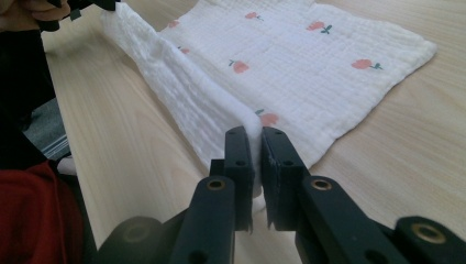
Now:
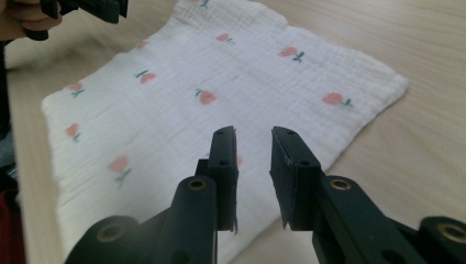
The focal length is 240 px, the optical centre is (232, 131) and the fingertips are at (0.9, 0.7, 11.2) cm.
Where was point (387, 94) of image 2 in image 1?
[416, 57]
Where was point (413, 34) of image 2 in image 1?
[441, 5]
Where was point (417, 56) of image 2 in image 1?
[445, 24]
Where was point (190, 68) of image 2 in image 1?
[222, 43]
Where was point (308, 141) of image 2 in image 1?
[339, 100]
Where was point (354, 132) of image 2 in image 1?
[384, 91]
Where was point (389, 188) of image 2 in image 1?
[419, 137]
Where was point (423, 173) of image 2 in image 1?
[452, 124]
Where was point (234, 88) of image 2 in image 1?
[265, 58]
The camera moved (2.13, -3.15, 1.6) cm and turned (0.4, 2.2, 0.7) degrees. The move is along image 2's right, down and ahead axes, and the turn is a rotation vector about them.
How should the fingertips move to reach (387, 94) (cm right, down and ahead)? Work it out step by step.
In image 1: (416, 57)
Lens distortion: small
Without the rotation = (416, 57) rotated by (-0.4, -2.2, -0.7) degrees = (401, 59)
Parallax in y = 59 - 94 = -35 px
Pixels from centre = 59 - 131 = -72 px
Depth = (focal length × move down - pixels from centre × move ahead) / parallax = (240 × (-3.15) - (-72) × 1.6) / (-35) = (-756 - (-115.2)) / (-35) = -640.8 / (-35) = 18.3 cm
Right of the camera ≈ 12.0 cm
Down from the camera ≈ -2.9 cm
From the fingertips = (right, down, depth) - fingertips = (12.0, -2.9, 18.3) - (0.9, 0.7, 11.2) = (11.1, -3.6, 7.1) cm
Between the fingers? no
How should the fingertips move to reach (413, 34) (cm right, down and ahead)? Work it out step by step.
In image 1: (441, 5)
Lens distortion: small
Without the rotation = (441, 5) rotated by (-0.4, -2.2, -0.7) degrees = (423, 9)
Parallax in y = 9 - 34 = -25 px
Pixels from centre = 9 - 131 = -122 px
Depth = (focal length × move down - pixels from centre × move ahead) / parallax = (240 × (-3.15) - (-122) × 1.6) / (-25) = (-756 - (-195.2)) / (-25) = -560.8 / (-25) = 22.4 cm
Right of the camera ≈ 17.1 cm
Down from the camera ≈ -9.2 cm
From the fingertips = (right, down, depth) - fingertips = (17.1, -9.2, 22.4) - (0.9, 0.7, 11.2) = (16.2, -9.9, 11.2) cm
Between the fingers? no
